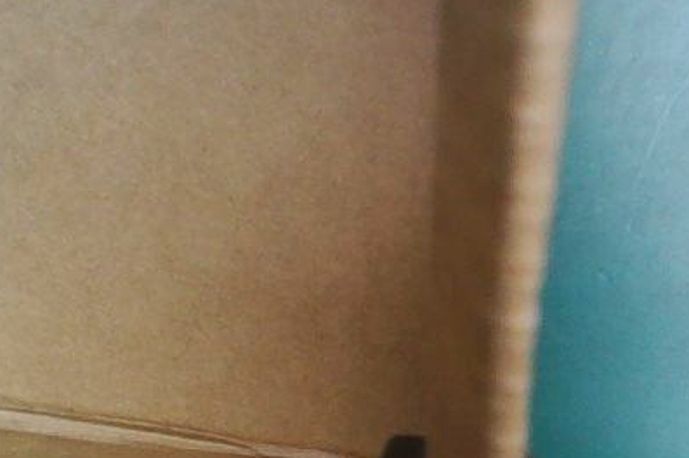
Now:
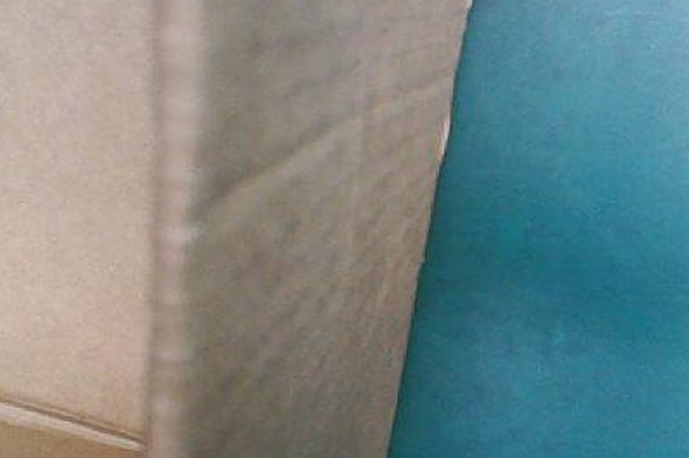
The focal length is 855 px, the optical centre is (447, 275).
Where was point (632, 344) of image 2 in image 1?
[545, 392]
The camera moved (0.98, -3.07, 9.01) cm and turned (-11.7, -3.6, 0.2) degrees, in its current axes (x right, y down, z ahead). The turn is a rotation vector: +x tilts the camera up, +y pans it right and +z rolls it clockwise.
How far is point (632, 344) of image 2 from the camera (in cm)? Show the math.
Same point in image 1: (545, 392)
Lens distortion: small
Without the rotation = (545, 392) rotated by (11.7, 3.6, -0.2) degrees = (599, 216)
Shift in y = 216 - 344 = -128 px
Pixels from centre = 216 - 275 = -59 px
Depth = (focal length * move down - pixels from centre * move ahead) / shift = (855 * (-3.07) - (-59) * 9.01) / (-128) = (-2624.85 - (-531.59)) / (-128) = -2093.26 / (-128) = 16.4 cm
